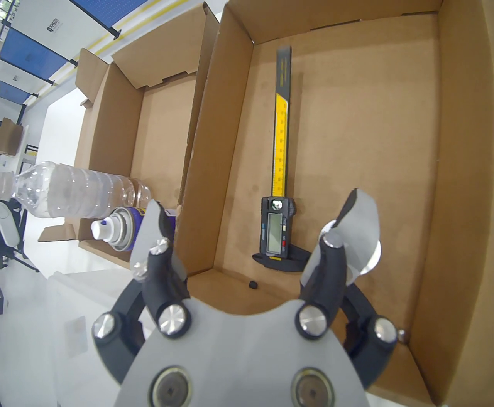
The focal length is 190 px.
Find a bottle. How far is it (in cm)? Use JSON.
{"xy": [50, 190], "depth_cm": 18.3}
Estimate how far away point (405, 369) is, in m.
0.111
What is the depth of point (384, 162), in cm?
16.1
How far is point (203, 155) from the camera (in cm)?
19.7
